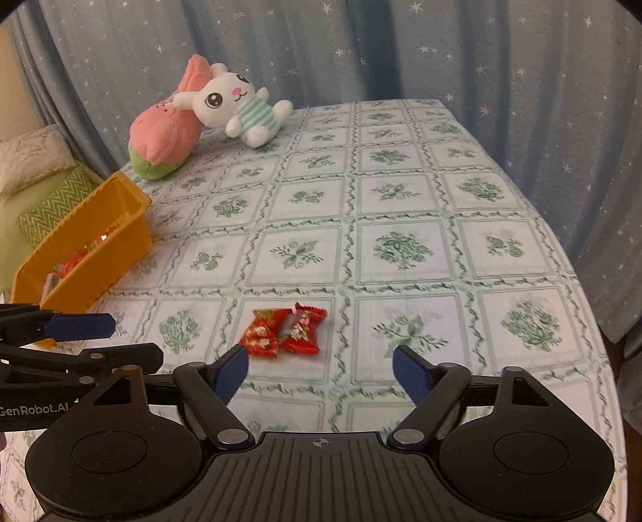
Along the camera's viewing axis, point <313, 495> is 0.041 metres out.
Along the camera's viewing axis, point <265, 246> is 0.303 metres out.
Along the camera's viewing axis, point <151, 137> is 0.397 metres out.
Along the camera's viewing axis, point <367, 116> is 0.499 metres out.
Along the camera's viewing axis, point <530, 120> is 0.493 metres out.
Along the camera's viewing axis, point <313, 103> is 0.647 metres out.
